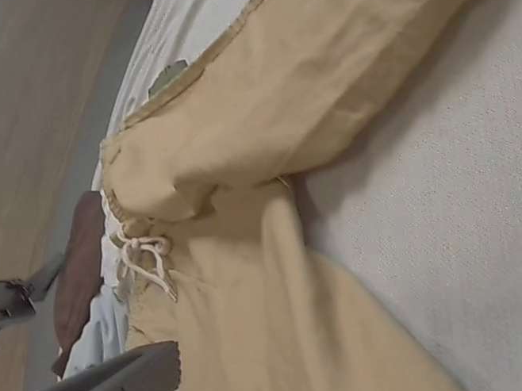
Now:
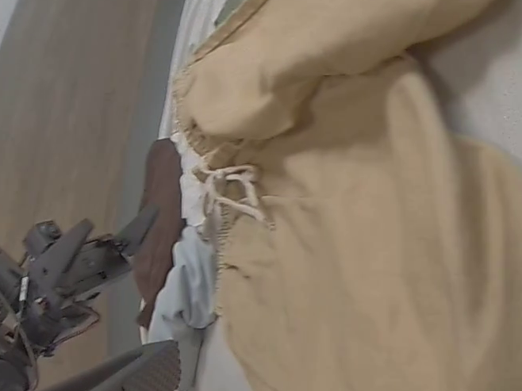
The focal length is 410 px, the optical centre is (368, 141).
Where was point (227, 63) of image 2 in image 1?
[151, 137]
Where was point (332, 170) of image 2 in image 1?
[222, 261]
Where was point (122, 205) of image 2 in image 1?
[47, 249]
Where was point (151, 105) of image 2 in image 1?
[87, 153]
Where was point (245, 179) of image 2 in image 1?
[156, 251]
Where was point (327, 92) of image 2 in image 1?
[222, 193]
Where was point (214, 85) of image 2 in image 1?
[136, 159]
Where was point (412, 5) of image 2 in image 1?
[280, 145]
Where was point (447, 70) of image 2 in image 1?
[315, 194]
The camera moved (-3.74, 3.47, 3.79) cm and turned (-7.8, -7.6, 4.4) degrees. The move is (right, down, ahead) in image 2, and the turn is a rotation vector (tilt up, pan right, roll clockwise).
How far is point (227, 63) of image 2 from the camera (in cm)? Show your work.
Match in image 1: (151, 137)
Lens distortion: too large to triangulate
Depth ≈ 41.5 cm
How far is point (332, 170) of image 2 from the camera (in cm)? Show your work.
Match in image 1: (222, 261)
Lens distortion: too large to triangulate
Depth ≈ 26.6 cm
